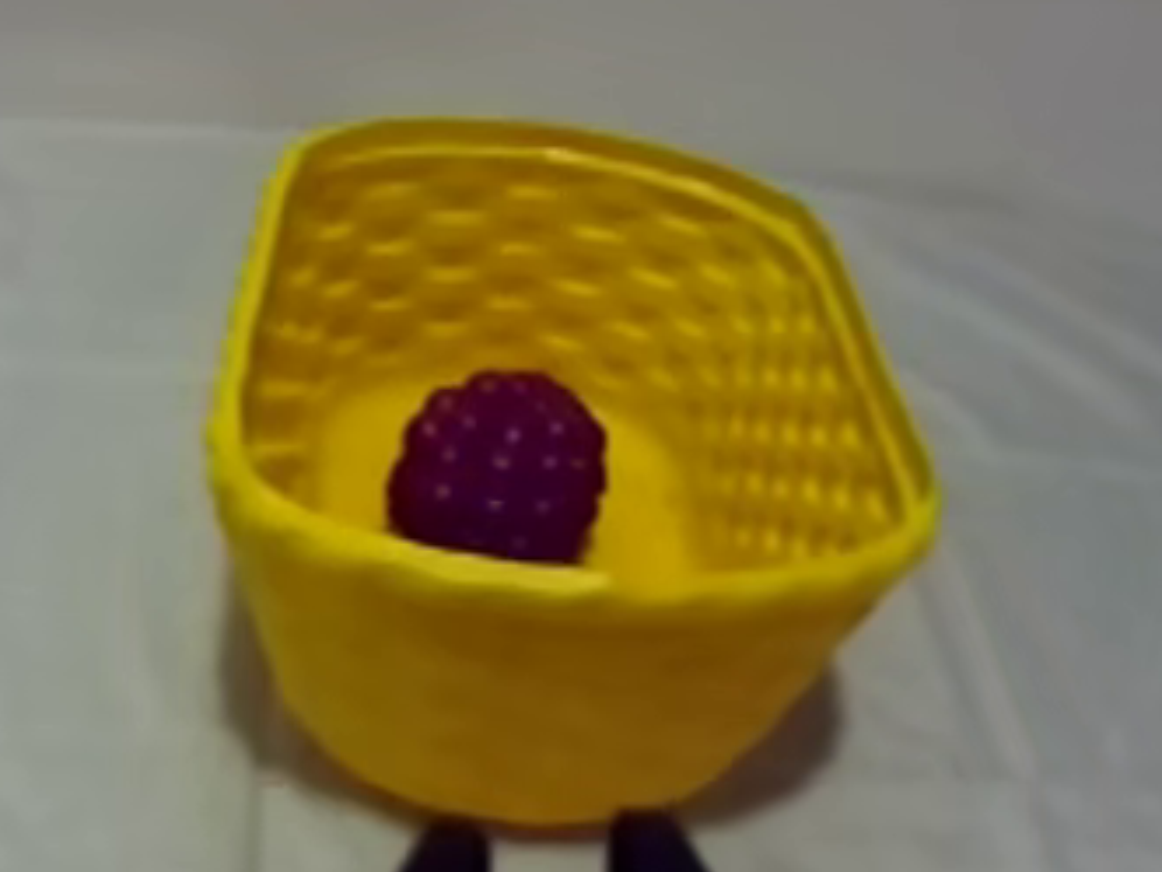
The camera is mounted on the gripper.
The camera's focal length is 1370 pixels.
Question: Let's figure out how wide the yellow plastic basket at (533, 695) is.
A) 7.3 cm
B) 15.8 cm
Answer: B

